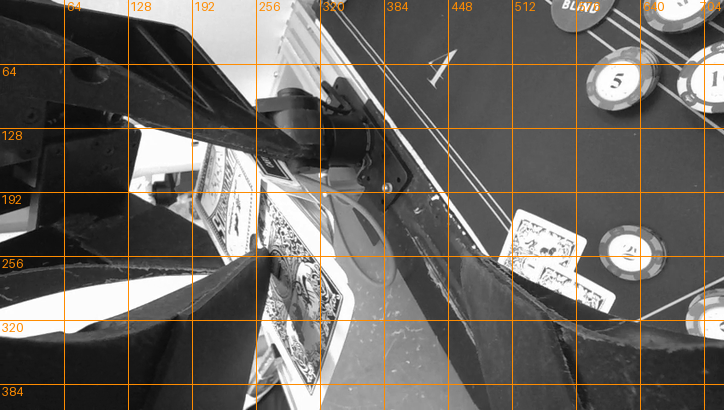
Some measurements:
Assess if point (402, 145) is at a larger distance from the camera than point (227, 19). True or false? False.
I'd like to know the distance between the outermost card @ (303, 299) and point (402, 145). ~35 cm.
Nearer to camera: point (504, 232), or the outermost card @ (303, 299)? The outermost card @ (303, 299).
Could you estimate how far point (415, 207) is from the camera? ~44 cm.
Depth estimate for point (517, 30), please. ~32 cm.
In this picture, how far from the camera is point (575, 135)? ~29 cm.
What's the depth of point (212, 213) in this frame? ~19 cm.
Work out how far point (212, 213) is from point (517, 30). ~30 cm.
